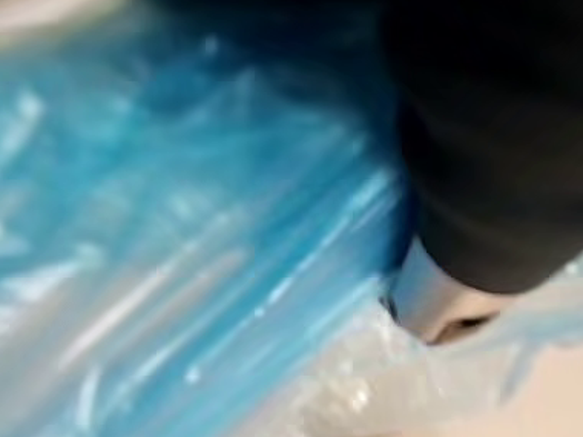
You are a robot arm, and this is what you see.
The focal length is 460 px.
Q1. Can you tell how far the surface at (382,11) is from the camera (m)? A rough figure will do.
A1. Roughly 0.07 m from the viewpoint.

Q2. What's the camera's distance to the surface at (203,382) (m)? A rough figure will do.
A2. Looks like 0.15 m.

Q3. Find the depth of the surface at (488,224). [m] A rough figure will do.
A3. It's about 0.07 m away.

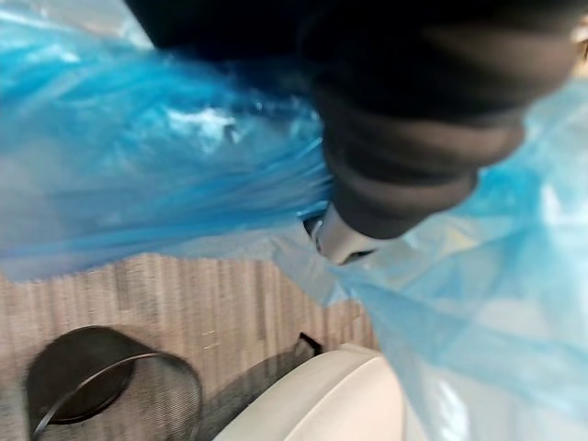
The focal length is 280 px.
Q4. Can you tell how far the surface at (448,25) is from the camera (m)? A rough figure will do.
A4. Roughly 0.04 m from the viewpoint.

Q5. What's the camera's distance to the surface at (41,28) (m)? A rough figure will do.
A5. Looks like 0.08 m.

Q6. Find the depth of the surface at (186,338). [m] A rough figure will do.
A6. It's about 0.66 m away.

